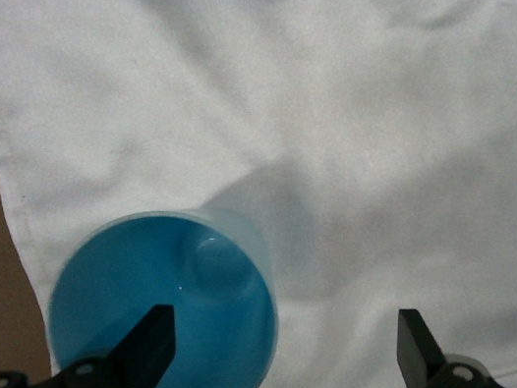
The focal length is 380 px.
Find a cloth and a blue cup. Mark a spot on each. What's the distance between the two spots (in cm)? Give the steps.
Cloth: at (404, 106), depth ~ 20.4 cm
Blue cup: at (200, 260), depth ~ 20.5 cm
Difference in the image plane ~ 13.8 cm
Depth difference = 20.5 - 20.4 = 0.1 cm
Straight-line distance = sqrt(difference in the image plane**2 + depth difference**2) = sqrt(13.8**2 + 0.1**2) = 13.8 cm
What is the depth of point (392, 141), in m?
0.205
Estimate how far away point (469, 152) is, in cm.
20.6
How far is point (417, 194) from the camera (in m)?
0.206
